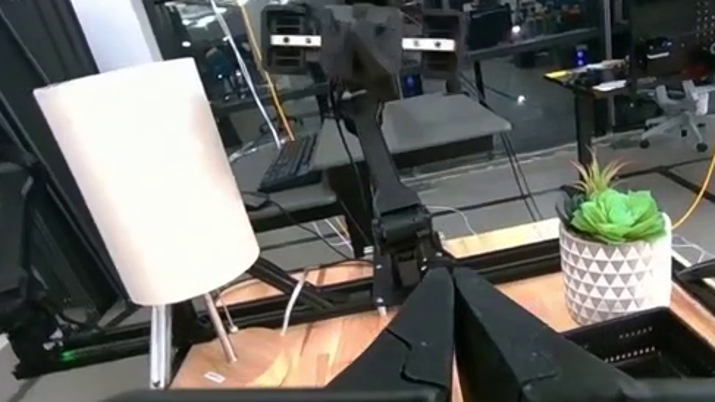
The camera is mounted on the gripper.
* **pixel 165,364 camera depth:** 0.72 meters
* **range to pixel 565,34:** 3.55 meters
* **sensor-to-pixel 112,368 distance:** 0.83 meters
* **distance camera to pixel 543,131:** 3.79 meters
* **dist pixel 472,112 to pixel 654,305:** 0.86 meters
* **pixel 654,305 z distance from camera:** 0.54 meters
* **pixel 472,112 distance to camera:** 1.32 meters
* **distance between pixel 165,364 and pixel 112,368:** 0.18 meters
